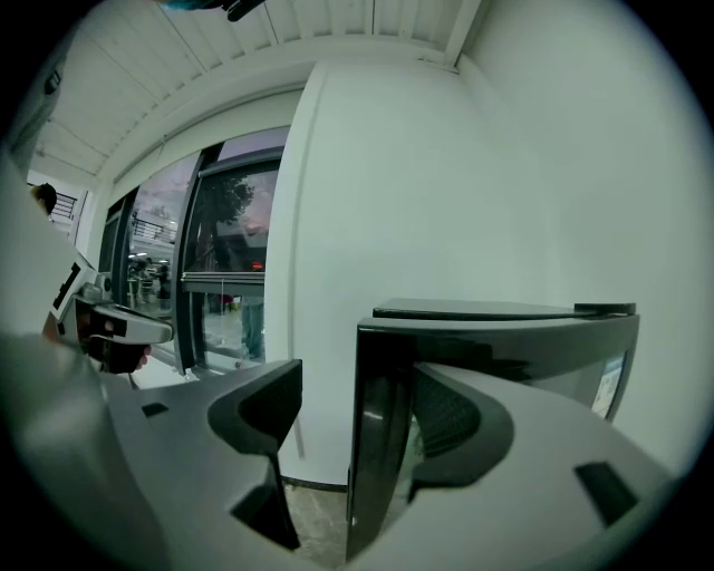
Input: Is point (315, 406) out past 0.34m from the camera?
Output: Yes.
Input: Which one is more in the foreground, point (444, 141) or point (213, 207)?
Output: Point (444, 141).
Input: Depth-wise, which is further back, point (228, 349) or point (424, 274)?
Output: Point (228, 349).
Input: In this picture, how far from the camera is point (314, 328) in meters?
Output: 0.55m.
